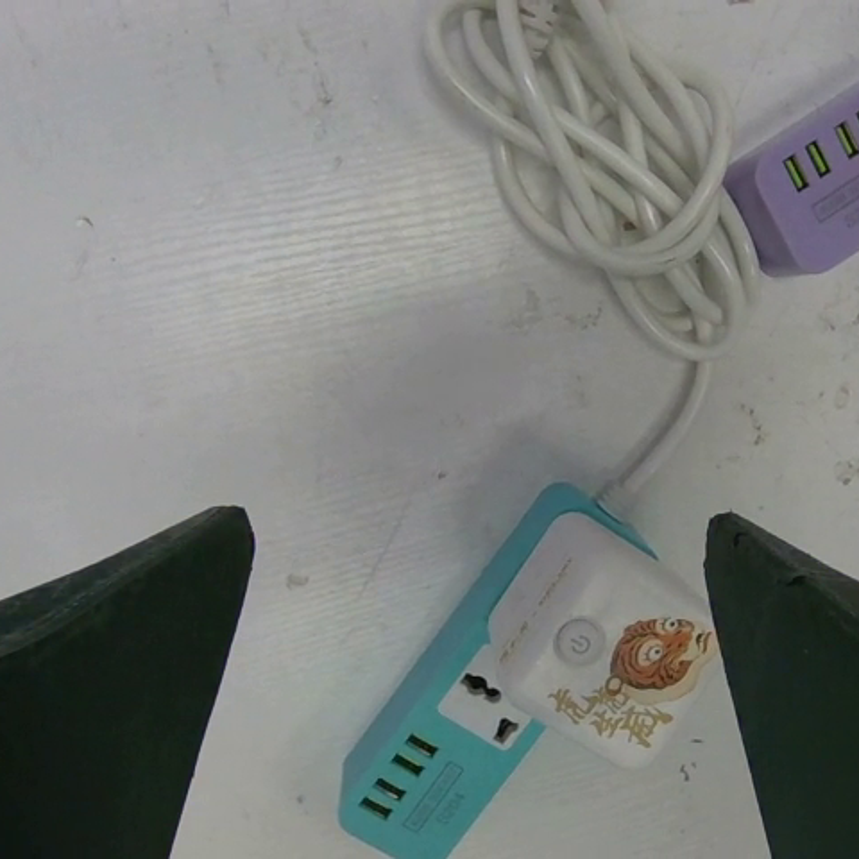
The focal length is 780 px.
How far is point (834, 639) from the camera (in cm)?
9.0
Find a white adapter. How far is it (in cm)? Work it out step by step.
Position in the image: (603, 639)
Opposite edges: (511, 584), (693, 702)
Size in the image = sqrt((693 - 511)**2 + (702 - 584)**2) = 217 px
Actual size ~ 6.9 cm
Distance = focal length * actual size / size in the image = 780 * 6.9 / 217 = 24.8 cm
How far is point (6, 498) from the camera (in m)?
0.29
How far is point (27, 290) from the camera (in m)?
0.28
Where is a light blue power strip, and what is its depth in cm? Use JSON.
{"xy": [425, 770], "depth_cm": 29.8}
